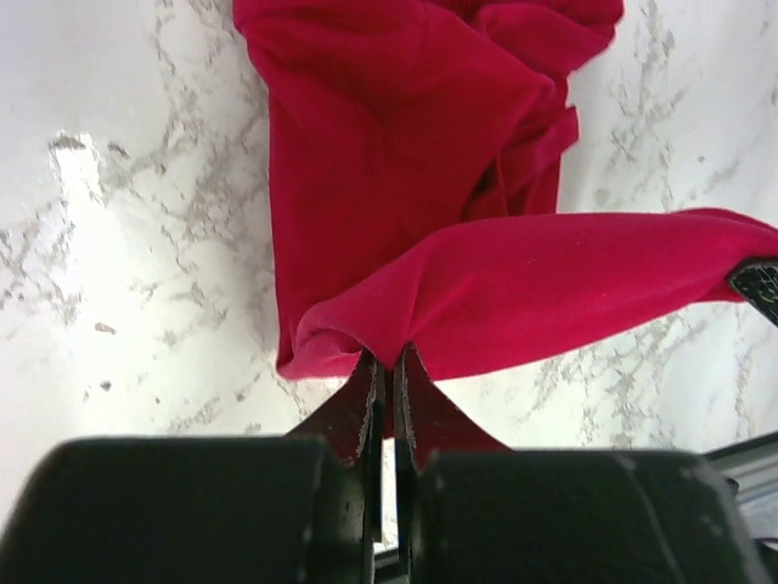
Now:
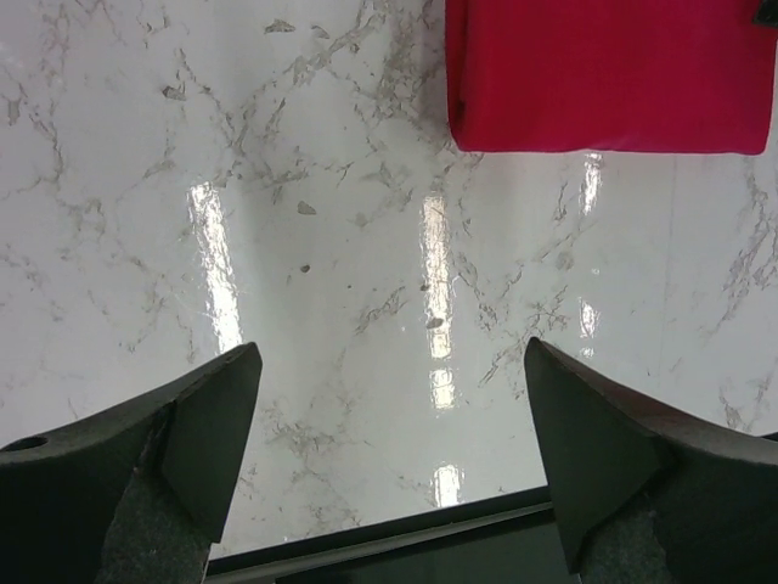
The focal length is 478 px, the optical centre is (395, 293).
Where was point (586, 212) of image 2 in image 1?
hidden
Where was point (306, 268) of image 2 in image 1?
[107, 385]
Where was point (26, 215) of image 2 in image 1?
out of view
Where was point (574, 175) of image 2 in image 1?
hidden
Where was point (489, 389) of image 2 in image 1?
hidden
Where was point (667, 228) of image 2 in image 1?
hidden
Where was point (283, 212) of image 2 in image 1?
[78, 332]
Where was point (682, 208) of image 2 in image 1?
hidden
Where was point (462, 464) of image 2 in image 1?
hidden
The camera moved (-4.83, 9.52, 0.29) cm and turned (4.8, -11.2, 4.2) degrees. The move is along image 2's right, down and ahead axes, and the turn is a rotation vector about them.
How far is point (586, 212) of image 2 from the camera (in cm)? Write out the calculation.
Same point in image 1: hidden, so can't triangulate
Depth ≈ 30.0 cm
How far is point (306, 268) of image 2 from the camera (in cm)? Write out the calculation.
Same point in image 1: (107, 385)
Lens distortion: small
With the camera's turn undone = (107, 385) rotated by (-4.8, 11.2, -4.2) degrees = (226, 433)
Disparity in y = 433 - 268 = 165 px
Pixels from centre = 433 - 293 = 140 px
Depth = (focal length · move down - pixels from centre · move ahead) / disparity = (478 · 9.52 - 140 · 0.29) / 165 = (4550.56 - 40.6) / 165 = 4509.96 / 165 = 27.3 cm
